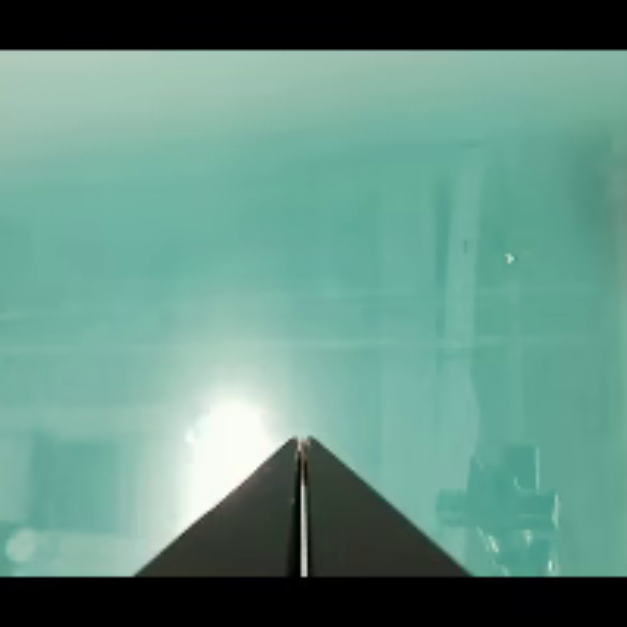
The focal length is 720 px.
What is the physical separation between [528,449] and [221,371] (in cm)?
22.2

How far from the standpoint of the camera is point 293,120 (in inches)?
21.87

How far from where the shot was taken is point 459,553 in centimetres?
46.6

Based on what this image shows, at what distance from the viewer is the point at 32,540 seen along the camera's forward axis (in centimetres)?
54.2

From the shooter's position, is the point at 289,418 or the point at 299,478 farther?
the point at 289,418

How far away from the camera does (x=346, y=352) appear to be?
516 millimetres

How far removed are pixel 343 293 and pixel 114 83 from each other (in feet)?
0.838

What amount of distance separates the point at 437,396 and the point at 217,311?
0.580ft

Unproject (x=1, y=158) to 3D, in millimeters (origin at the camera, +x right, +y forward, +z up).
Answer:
(-261, 594, 130)

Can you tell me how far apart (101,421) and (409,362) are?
245 millimetres

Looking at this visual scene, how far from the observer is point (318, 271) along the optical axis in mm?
535

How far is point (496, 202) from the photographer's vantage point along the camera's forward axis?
51.3 cm

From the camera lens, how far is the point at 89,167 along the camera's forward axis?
23.25 inches

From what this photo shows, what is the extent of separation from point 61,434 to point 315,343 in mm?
219

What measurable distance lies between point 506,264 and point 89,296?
32.2 centimetres

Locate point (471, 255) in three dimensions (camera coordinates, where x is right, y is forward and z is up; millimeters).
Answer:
(109, 510, 40)

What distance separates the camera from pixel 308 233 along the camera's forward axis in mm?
542

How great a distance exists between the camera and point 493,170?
20.40 inches

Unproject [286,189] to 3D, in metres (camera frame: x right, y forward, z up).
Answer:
(-0.020, 0.551, 0.094)
